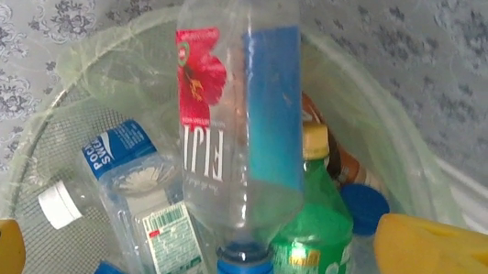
Prompt: Would moving the green soda bottle at x=311, y=246 rightward in the camera view bring it horizontally closer to the barcode?
Response: no

Prompt: If the green soda bottle at x=311, y=246 and the barcode traded places, would the green soda bottle at x=311, y=246 end up to the left or right of the barcode?
Response: left

Prompt: If fog creeps into the image from the bottom edge, which of the blue-capped bottle at x=238, y=34 or the barcode is swallowed first?
Response: the barcode

